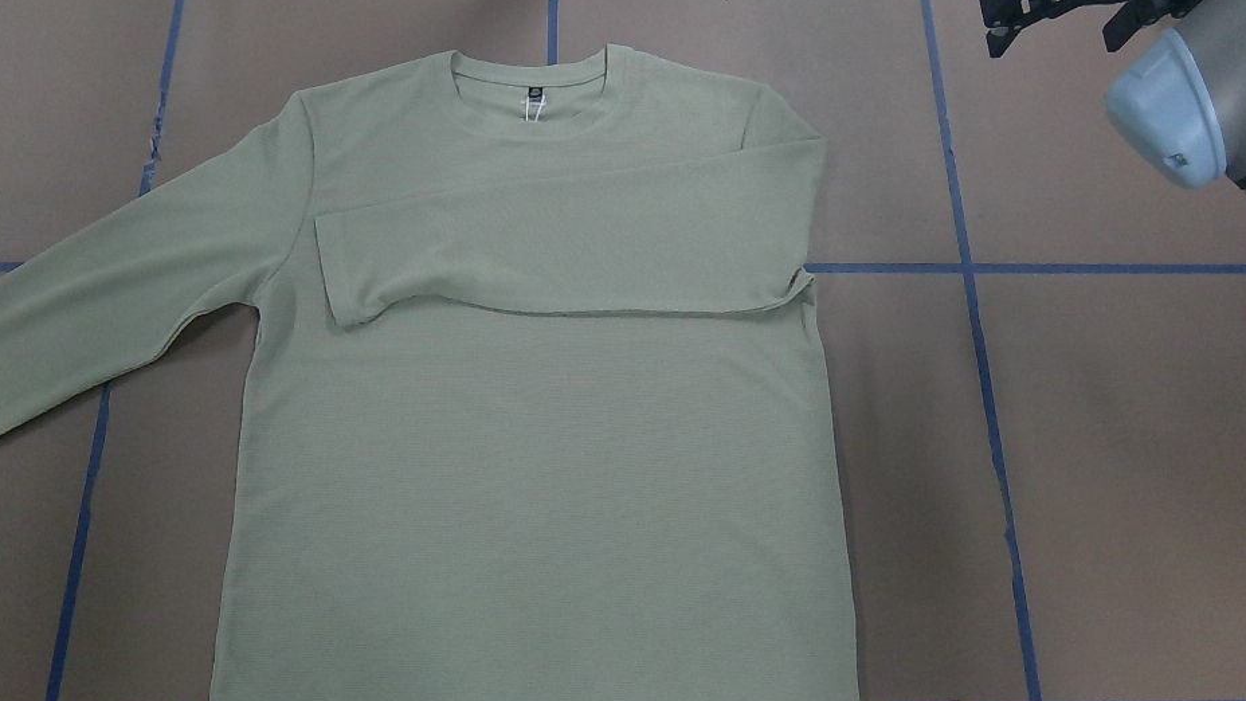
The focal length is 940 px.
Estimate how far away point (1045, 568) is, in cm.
79.9
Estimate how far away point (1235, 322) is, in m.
0.889
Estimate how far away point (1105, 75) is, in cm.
98.6
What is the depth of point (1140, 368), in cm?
86.5
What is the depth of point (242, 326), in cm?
87.0
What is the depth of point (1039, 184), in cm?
93.6
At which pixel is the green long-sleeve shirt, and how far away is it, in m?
(526, 437), 0.835 m
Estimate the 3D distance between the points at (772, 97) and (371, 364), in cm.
48.6
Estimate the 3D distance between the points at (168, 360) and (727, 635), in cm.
55.4
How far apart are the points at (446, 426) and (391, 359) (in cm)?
8.3
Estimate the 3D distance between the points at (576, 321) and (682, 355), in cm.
10.3
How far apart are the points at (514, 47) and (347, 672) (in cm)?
63.9
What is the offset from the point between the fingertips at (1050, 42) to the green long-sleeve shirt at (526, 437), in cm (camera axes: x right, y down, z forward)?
-40.7, 31.0, 11.5
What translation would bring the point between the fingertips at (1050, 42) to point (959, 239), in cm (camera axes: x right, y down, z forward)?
0.8, 12.3, 19.0
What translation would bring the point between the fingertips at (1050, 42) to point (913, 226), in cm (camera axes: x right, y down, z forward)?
-3.3, 10.8, 20.0
